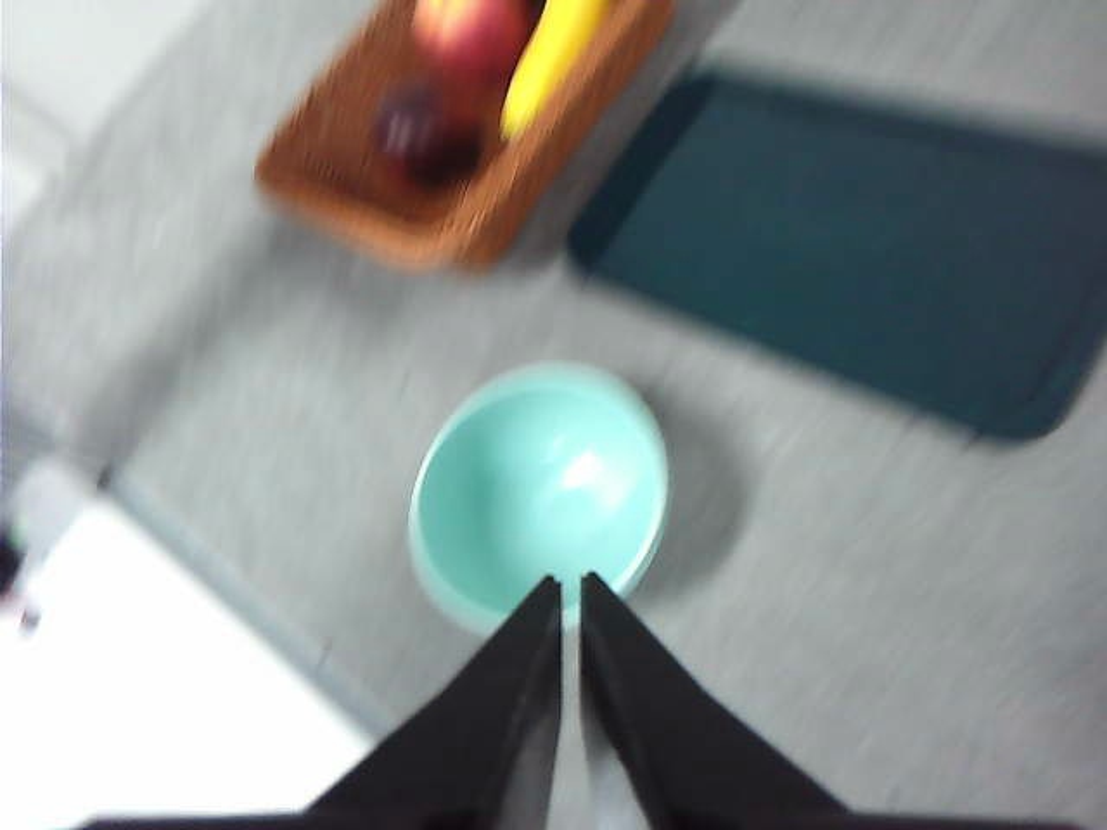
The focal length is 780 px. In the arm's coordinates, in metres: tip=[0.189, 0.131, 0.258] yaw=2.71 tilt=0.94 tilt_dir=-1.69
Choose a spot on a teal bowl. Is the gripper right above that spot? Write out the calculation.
Teal bowl: at (543, 479)
Going straight down, the gripper lands at: (792, 753)
Offset right in the picture ≈ -0.103 m
Offset up in the picture ≈ 0.129 m
Picture right, in the arm's axes = (cos(yaw), sin(yaw)) = (cos(2.71), sin(2.71)) = (-0.908, 0.418)
Picture up, in the arm's axes = (-sin(yaw), cos(yaw)) = (-0.418, -0.908)
Move = offset right × picture right + offset up × picture up = -0.103 × (-0.908, 0.418) + 0.129 × (-0.418, -0.908) = (0.040, -0.160) m
Target = tip + move = (0.189, 0.131) + (0.040, -0.160) = (0.229, -0.029) m
Length of the move = √(0.040² + (-0.160)²) = 0.165 m
Lined up (within 0.02 m)? 0.165 ≥ 0.02, so no
